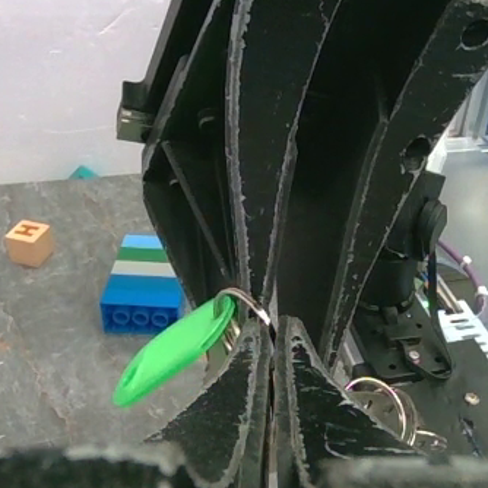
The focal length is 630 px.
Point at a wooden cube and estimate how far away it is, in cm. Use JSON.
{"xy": [28, 241], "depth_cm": 57.6}
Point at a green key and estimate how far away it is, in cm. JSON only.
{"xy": [187, 338], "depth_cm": 15.7}
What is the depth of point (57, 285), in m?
0.57
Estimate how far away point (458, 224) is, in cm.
67.9
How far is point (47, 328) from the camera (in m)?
0.52
